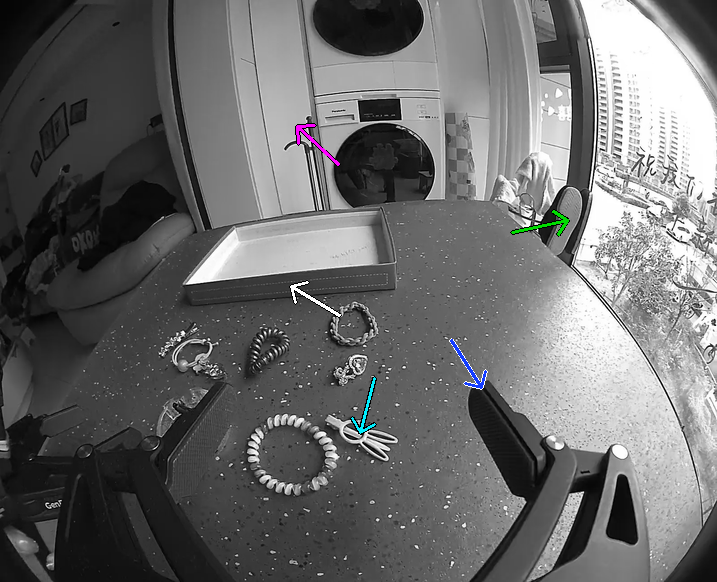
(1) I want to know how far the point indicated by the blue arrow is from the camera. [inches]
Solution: 3.7 inches
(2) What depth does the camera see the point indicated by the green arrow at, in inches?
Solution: 24.3 inches
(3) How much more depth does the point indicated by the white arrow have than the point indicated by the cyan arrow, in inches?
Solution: 5.4 inches
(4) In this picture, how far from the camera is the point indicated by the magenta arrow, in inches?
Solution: 43.9 inches
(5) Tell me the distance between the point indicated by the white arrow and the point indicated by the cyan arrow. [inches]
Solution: 7.8 inches
